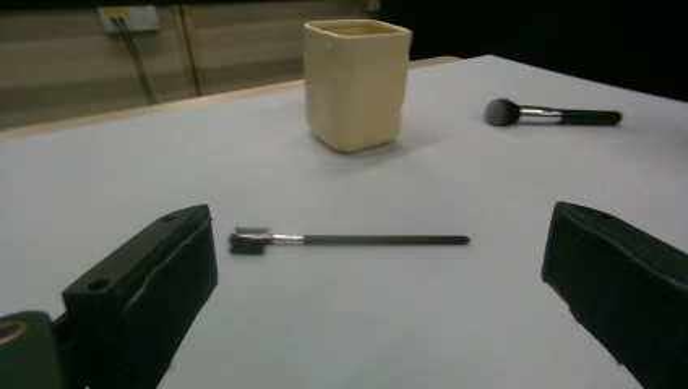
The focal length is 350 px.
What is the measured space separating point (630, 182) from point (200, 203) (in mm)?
379

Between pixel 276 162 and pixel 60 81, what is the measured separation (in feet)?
4.102

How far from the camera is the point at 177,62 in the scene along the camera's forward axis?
53.13 inches

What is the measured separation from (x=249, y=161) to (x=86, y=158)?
0.500 ft

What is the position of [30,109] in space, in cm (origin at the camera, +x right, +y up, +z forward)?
(-102.7, 27.9, 114.1)

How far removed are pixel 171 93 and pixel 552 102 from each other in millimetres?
1356

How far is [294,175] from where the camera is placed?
0.313 meters

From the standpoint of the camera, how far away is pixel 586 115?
0.418 m

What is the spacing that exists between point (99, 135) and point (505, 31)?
47.60 inches

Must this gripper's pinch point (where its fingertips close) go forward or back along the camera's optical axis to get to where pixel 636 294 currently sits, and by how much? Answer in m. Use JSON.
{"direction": "back", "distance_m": 0.048}

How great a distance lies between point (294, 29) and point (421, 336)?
1.639 metres

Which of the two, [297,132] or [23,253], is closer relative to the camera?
[23,253]

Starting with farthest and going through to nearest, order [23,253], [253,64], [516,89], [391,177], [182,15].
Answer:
[253,64] → [182,15] → [516,89] → [391,177] → [23,253]

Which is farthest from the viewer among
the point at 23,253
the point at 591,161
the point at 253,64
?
the point at 253,64

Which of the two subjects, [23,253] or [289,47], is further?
[289,47]

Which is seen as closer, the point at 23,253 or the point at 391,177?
the point at 23,253

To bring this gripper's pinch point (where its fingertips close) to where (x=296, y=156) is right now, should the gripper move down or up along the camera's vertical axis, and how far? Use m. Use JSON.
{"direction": "up", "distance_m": 0.045}

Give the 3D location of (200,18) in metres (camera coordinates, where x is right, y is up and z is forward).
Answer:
(-0.552, 0.675, 1.338)

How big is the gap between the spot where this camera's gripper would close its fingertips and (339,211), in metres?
0.159

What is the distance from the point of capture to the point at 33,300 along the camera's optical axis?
0.644 ft

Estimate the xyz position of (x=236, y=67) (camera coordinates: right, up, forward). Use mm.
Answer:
(-465, 547, 1504)

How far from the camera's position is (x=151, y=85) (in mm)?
1329

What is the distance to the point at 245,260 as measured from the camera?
226 millimetres

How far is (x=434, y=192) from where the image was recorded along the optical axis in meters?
0.298

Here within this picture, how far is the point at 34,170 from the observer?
1.007 feet

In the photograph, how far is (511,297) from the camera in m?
0.208

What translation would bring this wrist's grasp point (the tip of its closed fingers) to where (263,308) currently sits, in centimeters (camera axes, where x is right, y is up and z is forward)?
(-5.5, -5.6, 8.3)
